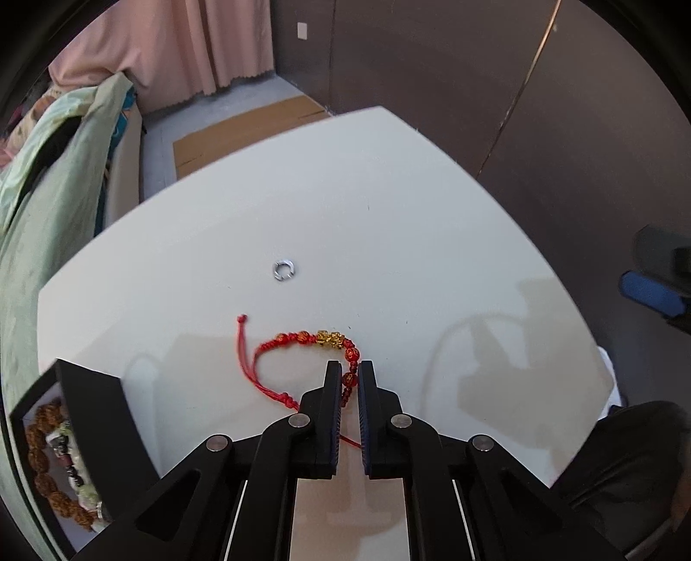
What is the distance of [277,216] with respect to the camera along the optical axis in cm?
17.2

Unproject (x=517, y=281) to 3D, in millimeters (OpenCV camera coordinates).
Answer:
(120, -14, 161)

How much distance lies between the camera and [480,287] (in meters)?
0.16

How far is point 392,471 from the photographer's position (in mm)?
64

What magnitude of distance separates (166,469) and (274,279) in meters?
0.14

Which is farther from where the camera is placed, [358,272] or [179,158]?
[179,158]

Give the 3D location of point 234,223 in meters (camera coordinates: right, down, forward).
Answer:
(-0.079, -0.053, 0.168)

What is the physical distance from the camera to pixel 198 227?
6.55 inches

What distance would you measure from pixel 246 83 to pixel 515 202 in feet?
5.05

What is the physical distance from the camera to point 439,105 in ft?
1.64

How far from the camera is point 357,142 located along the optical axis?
0.21m

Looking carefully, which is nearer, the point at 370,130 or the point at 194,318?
the point at 194,318

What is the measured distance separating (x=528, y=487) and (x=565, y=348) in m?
0.15

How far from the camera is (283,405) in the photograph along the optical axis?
129mm

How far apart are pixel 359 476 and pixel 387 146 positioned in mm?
246

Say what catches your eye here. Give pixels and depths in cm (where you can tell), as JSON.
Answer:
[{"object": "small silver ring", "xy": [283, 271]}, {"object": "pale green blanket", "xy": [43, 216]}, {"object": "white table", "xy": [389, 207], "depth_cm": 17.9}, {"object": "dark wall", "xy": [475, 65]}, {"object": "red cord bracelet", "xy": [302, 341]}, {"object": "black jewelry box", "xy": [65, 449]}]

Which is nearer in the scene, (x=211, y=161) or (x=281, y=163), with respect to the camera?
(x=281, y=163)

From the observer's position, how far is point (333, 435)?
0.07m
